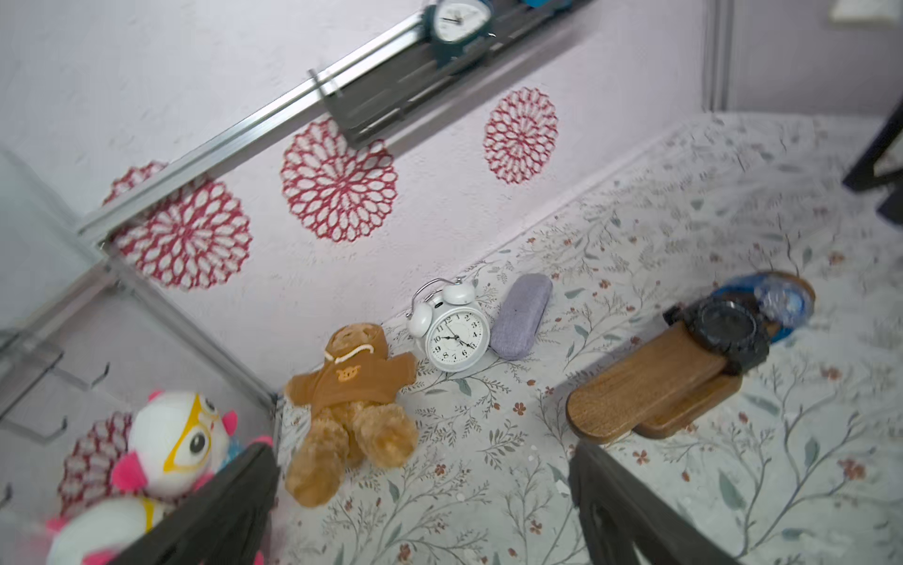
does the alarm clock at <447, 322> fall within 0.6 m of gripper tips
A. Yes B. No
A.
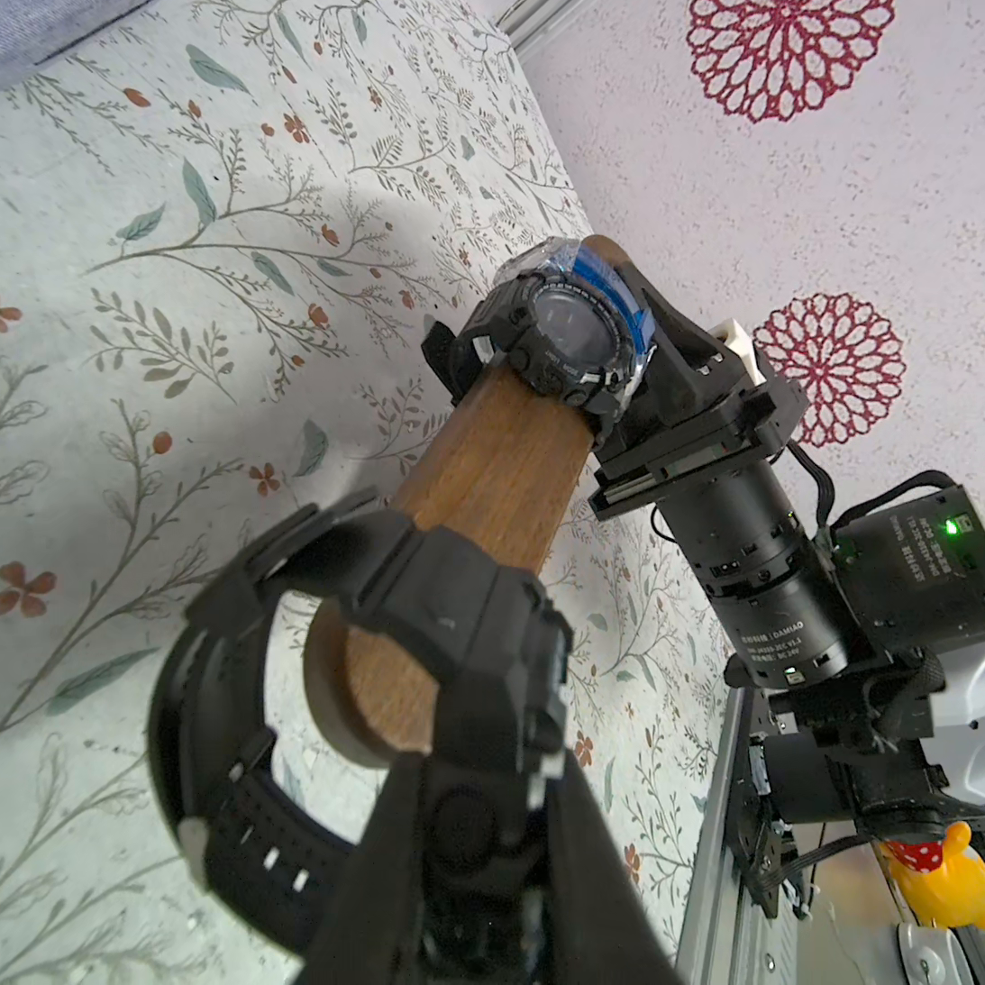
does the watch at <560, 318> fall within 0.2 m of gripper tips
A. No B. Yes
B.
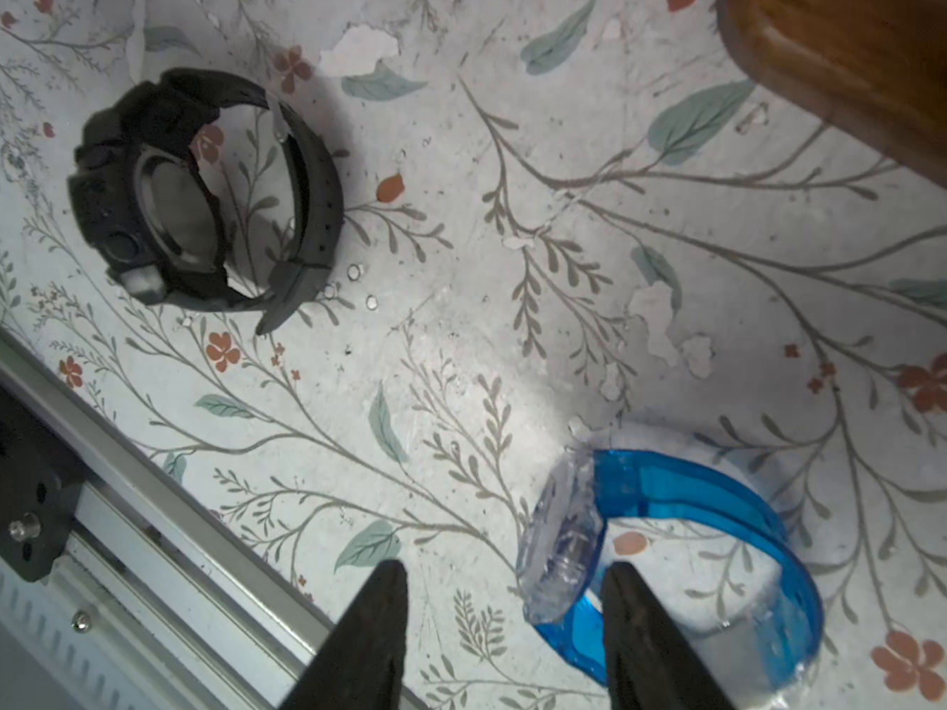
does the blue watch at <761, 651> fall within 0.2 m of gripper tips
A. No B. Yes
B.
